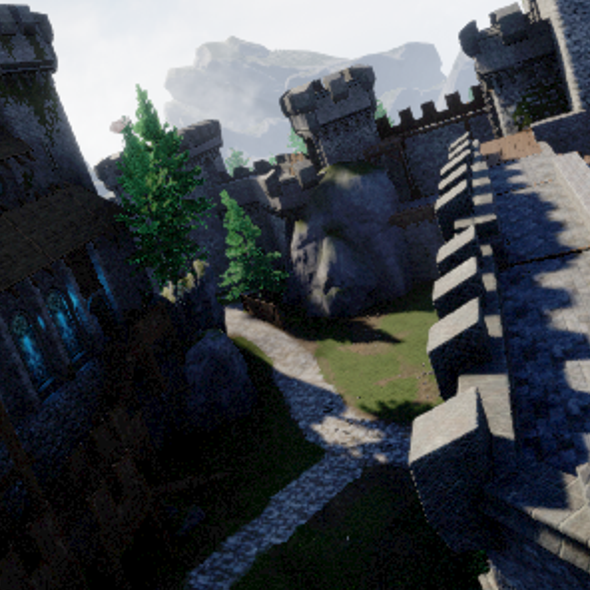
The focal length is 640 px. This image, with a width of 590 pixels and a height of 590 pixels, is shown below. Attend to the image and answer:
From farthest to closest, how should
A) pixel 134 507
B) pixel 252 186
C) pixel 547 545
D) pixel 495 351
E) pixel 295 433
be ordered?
pixel 252 186 → pixel 295 433 → pixel 134 507 → pixel 495 351 → pixel 547 545

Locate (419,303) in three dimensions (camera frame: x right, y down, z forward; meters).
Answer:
(8.67, 0.43, 48.57)

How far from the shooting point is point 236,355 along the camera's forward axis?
39454 mm

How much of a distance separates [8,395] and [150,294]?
1443 centimetres

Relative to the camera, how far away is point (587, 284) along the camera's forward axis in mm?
19304

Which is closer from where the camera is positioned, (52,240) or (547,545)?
(547,545)

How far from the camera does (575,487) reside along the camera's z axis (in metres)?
10.4

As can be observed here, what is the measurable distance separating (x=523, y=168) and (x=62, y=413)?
87.0ft

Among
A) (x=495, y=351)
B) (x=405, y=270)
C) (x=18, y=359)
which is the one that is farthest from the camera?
(x=405, y=270)

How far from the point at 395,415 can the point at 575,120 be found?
19865 mm

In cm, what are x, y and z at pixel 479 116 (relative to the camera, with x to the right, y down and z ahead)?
(1457, -1479, 5369)

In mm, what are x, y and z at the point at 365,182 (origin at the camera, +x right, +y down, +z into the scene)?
(5248, -9186, 51629)

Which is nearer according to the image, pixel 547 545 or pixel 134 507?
pixel 547 545

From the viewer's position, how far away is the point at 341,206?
52.3 meters

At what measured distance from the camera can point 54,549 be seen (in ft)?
65.1

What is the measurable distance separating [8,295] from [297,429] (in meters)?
17.6

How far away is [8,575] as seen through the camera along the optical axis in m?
18.0

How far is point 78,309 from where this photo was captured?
33758 mm

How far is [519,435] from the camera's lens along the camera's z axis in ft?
43.2

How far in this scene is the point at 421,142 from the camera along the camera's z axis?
55412 millimetres

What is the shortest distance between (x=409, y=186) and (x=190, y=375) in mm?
26279

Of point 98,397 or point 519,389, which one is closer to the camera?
point 519,389

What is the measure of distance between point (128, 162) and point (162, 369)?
1269 centimetres
